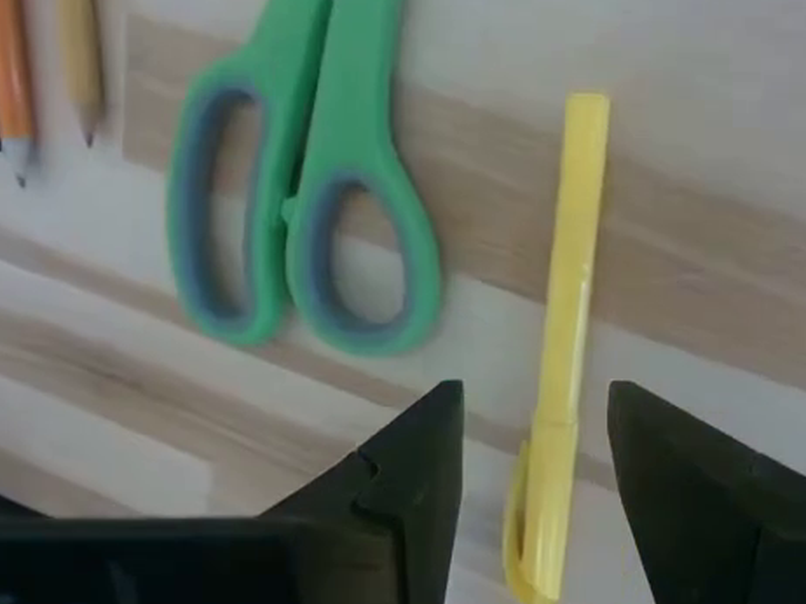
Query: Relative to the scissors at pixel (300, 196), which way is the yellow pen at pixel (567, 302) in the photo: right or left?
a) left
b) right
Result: b
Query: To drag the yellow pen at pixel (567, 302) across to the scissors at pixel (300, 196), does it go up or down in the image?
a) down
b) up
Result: b
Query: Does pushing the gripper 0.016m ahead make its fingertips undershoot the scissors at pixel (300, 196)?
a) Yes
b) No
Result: a
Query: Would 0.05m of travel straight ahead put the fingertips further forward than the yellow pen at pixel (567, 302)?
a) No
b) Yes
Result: b
